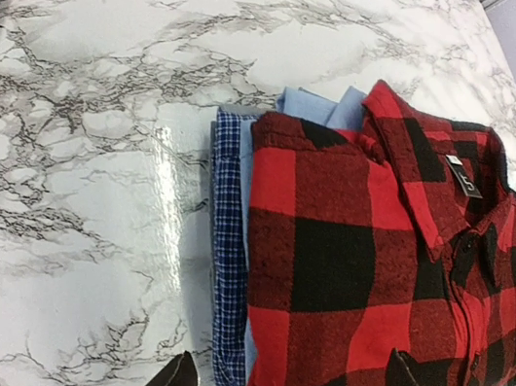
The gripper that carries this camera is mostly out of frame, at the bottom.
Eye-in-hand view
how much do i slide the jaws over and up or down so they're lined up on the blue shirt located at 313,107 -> right by 1.4 centimeters, up by 5.7 centimeters
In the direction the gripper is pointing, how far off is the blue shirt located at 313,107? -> approx. 14.3 centimeters
